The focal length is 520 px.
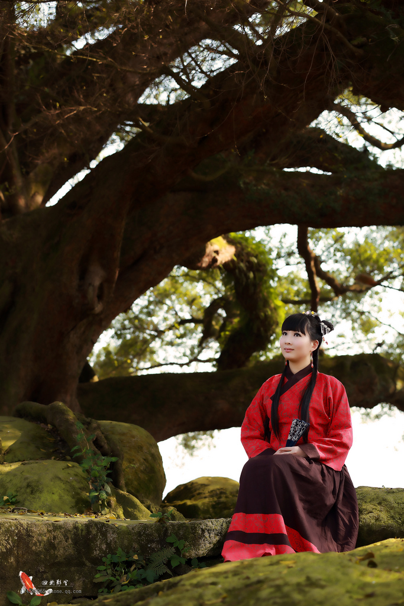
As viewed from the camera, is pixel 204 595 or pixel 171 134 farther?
pixel 171 134

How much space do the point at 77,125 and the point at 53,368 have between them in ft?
10.9

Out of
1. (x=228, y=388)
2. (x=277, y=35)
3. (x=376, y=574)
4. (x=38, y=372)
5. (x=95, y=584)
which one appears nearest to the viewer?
(x=376, y=574)

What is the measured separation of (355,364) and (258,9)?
20.5ft

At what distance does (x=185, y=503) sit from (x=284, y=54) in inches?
209

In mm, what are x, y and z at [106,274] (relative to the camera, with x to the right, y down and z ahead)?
(-1235, -372, 6734)

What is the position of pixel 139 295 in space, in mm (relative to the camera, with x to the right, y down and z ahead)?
(-920, -108, 7613)

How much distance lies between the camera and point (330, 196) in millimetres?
7027

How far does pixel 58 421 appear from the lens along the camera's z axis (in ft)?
16.3

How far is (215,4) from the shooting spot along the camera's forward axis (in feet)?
14.2

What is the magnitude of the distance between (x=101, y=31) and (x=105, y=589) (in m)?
5.10

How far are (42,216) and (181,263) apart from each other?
7.75 ft

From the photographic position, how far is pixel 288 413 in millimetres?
3457

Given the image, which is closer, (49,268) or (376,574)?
(376,574)

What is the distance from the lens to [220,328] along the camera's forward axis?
1130cm

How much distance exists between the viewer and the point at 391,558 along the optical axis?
5.74 feet

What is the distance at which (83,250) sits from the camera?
6.63 metres

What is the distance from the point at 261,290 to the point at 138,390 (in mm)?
3382

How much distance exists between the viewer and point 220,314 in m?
12.5

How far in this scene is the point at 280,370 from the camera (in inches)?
344

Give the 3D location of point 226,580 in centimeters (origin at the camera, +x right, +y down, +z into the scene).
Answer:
(8, 92, 172)

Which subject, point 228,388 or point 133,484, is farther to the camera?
point 228,388

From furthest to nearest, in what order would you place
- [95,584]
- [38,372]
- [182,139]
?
1. [38,372]
2. [182,139]
3. [95,584]
